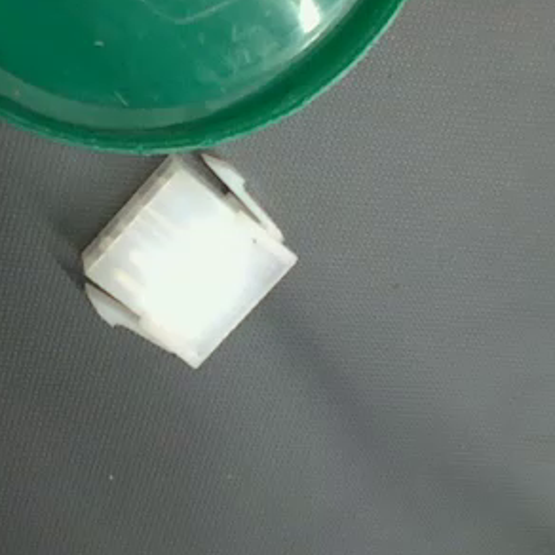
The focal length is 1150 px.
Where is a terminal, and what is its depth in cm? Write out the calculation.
Location: (189, 261)
Endpoints: (123, 326), (247, 193)
Apparent span = sqrt((247 - 123)^2 + (326 - 193)^2) = 182 px
True span ≈ 2.9 cm
Depth = focal length * true span / apparent span = 1150 * 2.9 / 182 = 18.3 cm
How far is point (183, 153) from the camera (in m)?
0.181
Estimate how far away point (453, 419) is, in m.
0.205
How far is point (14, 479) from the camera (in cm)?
19.8
